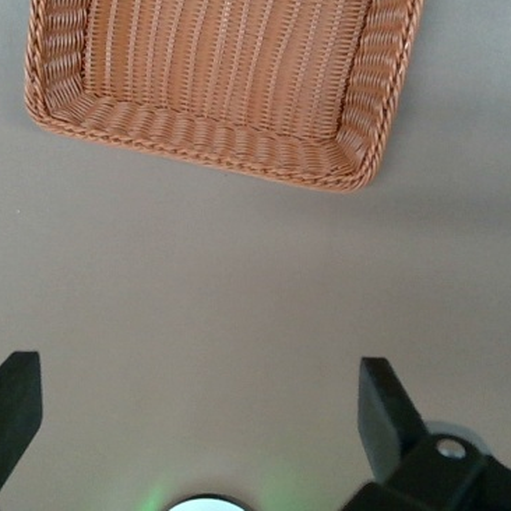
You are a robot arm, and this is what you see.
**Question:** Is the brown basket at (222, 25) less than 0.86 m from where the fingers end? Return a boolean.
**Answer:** true

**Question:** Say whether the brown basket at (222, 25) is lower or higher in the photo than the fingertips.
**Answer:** higher

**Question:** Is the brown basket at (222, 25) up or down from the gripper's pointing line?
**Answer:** up

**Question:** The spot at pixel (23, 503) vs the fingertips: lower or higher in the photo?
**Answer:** lower

